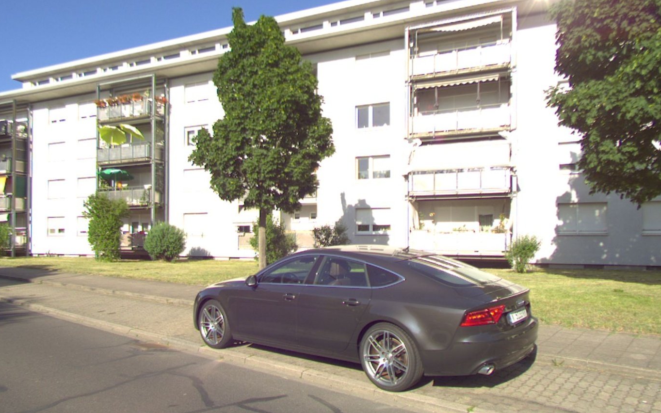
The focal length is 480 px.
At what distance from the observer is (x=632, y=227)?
70.7 ft

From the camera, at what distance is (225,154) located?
14108 mm

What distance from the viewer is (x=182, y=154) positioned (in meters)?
31.2

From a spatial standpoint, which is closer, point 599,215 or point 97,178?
point 599,215

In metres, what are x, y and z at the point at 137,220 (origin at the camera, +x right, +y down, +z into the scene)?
(-13.50, 0.95, 33.13)

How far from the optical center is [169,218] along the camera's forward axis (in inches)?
1232

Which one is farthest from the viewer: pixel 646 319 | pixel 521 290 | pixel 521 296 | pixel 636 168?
pixel 636 168

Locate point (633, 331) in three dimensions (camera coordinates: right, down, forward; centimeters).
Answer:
(421, 170, 688)

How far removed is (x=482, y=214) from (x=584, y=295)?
13.5 meters

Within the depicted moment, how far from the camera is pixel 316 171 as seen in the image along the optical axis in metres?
16.2

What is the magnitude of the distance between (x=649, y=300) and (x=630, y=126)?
3.54 m

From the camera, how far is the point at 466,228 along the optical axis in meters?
24.7

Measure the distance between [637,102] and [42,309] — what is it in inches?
524

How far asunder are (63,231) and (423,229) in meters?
27.2

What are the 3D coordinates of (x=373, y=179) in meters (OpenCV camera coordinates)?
(2.31, -1.41, 26.38)

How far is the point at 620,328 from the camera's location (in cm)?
705

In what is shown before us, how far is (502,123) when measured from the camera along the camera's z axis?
22300mm

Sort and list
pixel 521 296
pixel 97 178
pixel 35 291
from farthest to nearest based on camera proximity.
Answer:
pixel 97 178, pixel 35 291, pixel 521 296

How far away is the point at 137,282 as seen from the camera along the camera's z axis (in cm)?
1523

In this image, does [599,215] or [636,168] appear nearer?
[636,168]

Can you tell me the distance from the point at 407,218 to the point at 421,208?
193cm

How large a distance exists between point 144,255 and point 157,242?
14.5 feet

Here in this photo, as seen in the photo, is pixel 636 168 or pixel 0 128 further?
pixel 0 128
